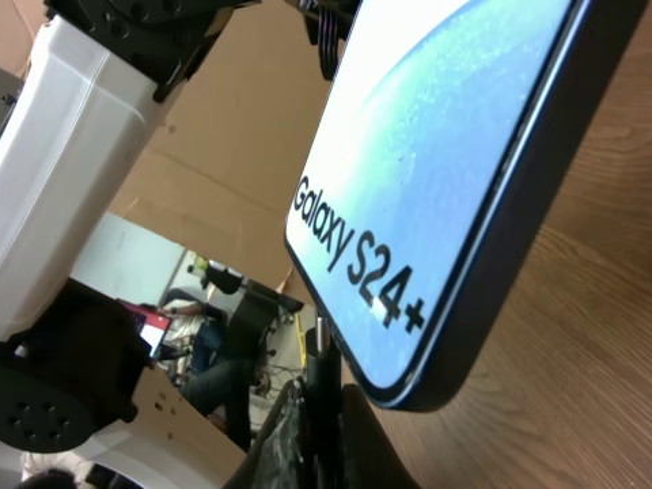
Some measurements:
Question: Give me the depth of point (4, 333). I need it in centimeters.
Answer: around 26.4 centimeters

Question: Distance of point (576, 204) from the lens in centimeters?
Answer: around 45.3 centimeters

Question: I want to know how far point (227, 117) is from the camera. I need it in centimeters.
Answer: around 84.8 centimeters

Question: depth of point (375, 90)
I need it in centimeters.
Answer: around 9.5 centimeters

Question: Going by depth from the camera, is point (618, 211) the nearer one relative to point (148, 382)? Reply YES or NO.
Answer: NO

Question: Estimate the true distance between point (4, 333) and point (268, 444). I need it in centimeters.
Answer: around 27.0 centimeters

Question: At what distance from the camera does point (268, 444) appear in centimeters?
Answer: around 6.6 centimeters

